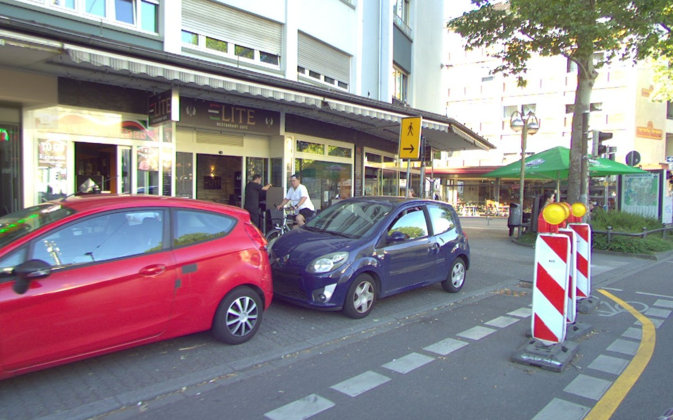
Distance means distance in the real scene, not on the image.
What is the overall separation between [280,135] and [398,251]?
23.2 feet

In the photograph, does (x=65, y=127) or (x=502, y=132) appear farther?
(x=502, y=132)

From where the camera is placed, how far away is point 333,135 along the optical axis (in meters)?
14.0

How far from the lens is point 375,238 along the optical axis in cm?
579

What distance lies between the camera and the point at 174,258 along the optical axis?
12.9 ft

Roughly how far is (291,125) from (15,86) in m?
6.44

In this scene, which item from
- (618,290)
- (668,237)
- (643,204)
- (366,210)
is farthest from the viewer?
(643,204)

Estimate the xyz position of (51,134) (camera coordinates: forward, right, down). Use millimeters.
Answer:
(8097, -5389, -1377)

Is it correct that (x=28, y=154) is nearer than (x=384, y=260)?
No

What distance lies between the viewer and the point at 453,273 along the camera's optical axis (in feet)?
23.6

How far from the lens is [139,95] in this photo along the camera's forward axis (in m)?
9.26

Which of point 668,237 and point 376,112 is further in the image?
point 668,237

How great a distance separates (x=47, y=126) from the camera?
805cm

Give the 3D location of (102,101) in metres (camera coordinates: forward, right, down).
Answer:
(8.72, -4.72, -2.11)

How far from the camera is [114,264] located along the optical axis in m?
3.54

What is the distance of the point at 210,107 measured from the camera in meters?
10.4

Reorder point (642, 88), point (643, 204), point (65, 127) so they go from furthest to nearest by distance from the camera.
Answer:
point (642, 88), point (643, 204), point (65, 127)

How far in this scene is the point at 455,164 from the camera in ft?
113

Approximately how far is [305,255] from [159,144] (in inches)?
224

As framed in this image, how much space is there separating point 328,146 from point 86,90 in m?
7.02

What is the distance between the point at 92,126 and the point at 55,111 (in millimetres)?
700

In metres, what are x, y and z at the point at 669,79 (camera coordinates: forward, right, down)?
(28.40, 19.93, -7.57)

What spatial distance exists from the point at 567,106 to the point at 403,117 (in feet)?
91.2
